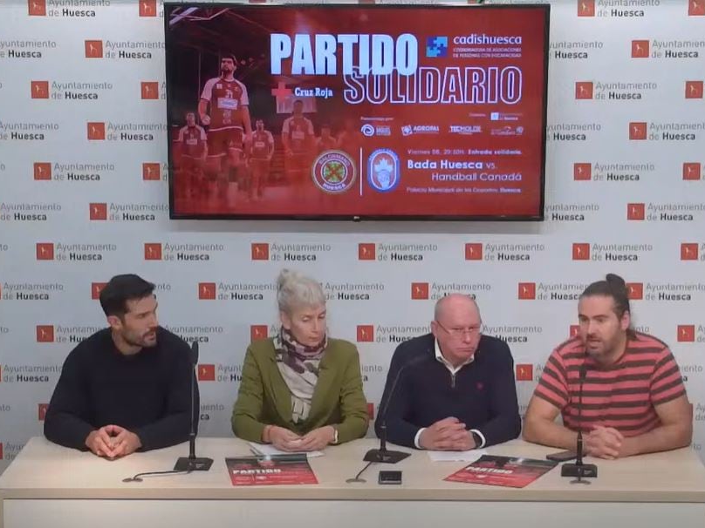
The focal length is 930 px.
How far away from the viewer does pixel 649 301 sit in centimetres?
436

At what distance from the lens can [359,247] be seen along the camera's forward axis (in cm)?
435

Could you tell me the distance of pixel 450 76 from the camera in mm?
4193

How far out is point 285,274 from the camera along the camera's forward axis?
3.87 m

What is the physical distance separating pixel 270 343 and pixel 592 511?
1476 millimetres

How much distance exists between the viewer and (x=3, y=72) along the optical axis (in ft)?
13.9

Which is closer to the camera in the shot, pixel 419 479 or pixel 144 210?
pixel 419 479

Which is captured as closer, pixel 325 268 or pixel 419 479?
pixel 419 479

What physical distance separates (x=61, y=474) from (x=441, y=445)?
4.49ft

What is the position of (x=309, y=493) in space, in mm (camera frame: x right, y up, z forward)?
(-142, -757, 3066)

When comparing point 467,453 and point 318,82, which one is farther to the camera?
point 318,82

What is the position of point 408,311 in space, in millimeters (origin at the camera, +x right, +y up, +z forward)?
(265, -224, 4380)

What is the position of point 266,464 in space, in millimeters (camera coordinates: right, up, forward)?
(-306, -717, 3318)

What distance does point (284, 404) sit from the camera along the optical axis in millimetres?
3812

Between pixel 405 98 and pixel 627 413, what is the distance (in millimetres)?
1671

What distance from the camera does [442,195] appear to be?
4255 mm

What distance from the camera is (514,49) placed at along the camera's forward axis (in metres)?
4.17

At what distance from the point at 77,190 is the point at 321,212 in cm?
113

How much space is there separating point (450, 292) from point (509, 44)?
1162 mm

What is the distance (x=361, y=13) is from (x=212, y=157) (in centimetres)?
93

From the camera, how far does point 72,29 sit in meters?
4.23
